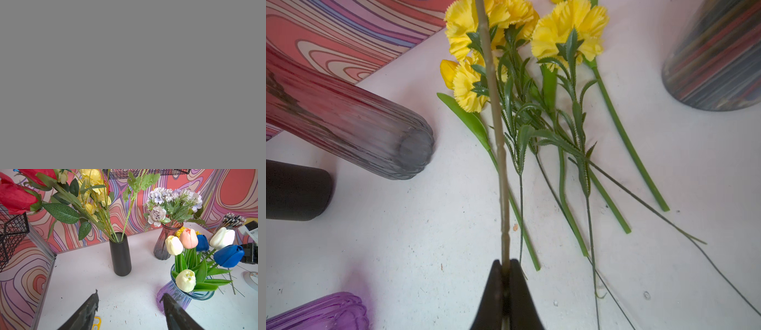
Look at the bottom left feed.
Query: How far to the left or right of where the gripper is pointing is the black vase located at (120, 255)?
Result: 36 millimeters to the left
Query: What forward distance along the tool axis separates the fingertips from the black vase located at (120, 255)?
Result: 253 millimeters
